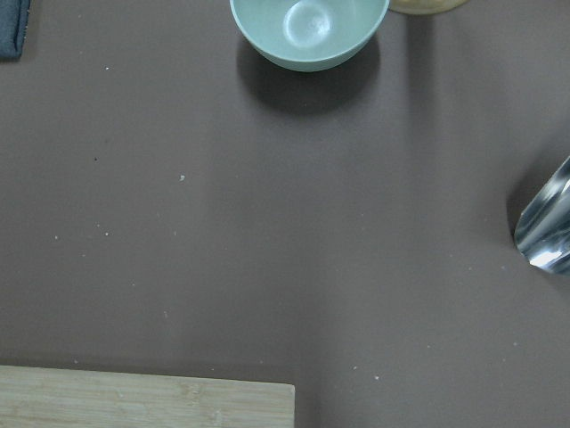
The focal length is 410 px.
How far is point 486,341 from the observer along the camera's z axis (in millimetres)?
344

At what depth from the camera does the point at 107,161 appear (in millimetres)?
400

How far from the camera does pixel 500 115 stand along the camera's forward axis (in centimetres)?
36.8

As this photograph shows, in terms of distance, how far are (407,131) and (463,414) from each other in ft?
0.803

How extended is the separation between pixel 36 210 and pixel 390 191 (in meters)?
0.338

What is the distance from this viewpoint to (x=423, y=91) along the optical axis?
37.8cm

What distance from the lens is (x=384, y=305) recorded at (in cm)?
35.7

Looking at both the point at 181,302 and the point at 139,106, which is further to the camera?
the point at 139,106

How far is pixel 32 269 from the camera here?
39.4cm

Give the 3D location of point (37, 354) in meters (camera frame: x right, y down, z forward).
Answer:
(-0.231, 0.132, 0.381)

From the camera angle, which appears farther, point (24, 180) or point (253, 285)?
point (24, 180)

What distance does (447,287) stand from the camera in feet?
1.159

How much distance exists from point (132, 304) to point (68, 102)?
21.3cm

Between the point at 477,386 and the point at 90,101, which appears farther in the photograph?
the point at 90,101

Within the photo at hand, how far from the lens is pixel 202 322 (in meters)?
0.370

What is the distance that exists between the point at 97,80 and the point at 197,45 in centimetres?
10.7

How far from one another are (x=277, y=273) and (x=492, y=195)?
0.201m

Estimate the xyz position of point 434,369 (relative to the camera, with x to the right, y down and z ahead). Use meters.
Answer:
(0.124, 0.132, 0.345)

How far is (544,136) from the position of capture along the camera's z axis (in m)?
0.362

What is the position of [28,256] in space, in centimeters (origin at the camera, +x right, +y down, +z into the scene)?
(-24.8, 4.2, 39.6)

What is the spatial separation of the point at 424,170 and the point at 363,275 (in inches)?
4.27
